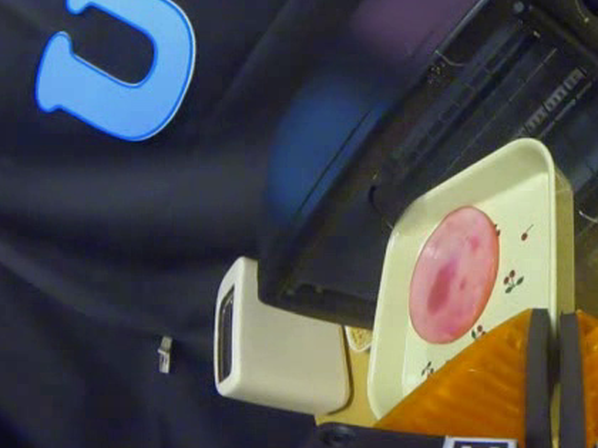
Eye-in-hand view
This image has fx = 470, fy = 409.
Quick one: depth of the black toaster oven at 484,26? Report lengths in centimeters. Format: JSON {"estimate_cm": 17.7}
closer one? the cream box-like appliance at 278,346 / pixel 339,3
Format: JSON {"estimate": "cream box-like appliance at 278,346"}
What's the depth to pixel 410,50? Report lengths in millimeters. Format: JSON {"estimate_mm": 215}
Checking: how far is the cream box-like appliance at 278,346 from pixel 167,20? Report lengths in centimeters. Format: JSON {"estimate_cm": 58.2}
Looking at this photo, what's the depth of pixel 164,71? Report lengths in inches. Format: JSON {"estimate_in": 30.4}
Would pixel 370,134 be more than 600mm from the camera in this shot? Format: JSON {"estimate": false}
